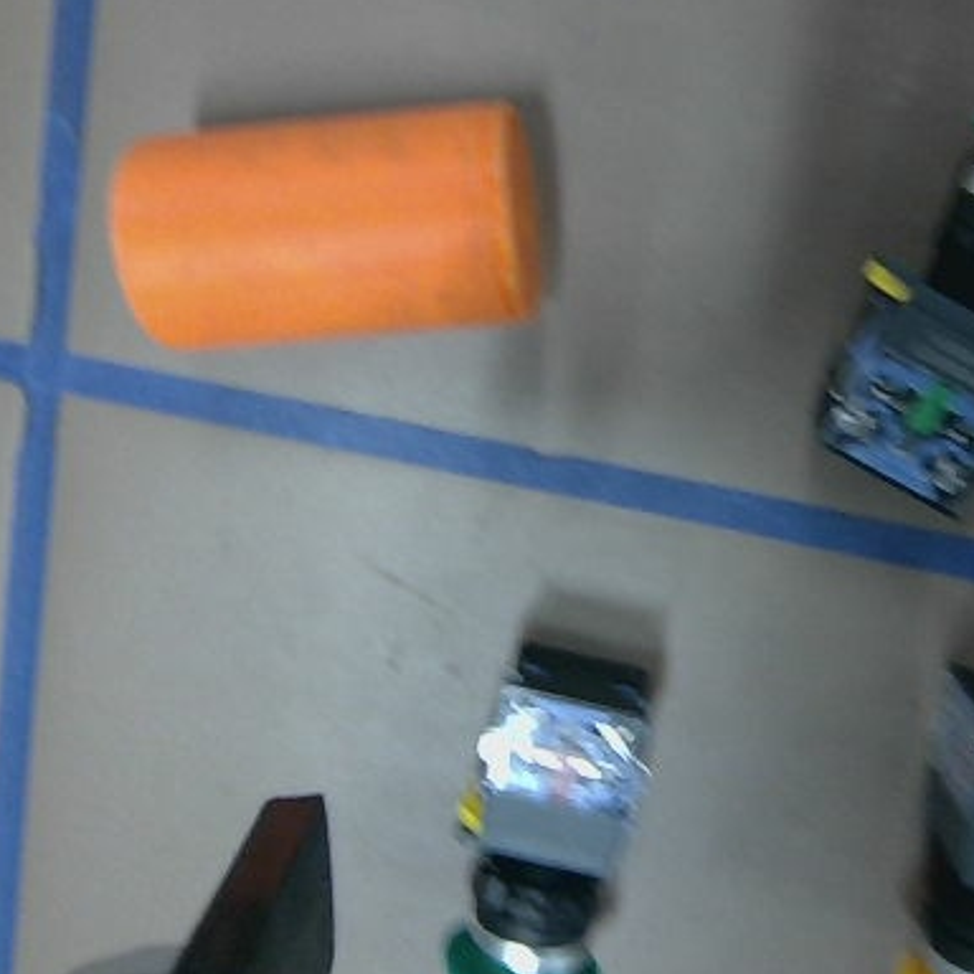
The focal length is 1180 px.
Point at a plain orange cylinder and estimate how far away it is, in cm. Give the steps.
Pixel: (280, 232)
Edges: (113, 246), (535, 207)
Size in the image = sqrt((535 - 113)^2 + (246 - 207)^2) = 424 px
Actual size ≈ 8.7 cm
Depth = focal length * actual size / size in the image = 1180 * 8.7 / 424 = 24.2 cm
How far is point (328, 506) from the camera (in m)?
0.27
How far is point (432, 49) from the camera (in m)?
0.25
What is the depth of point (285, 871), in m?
0.13
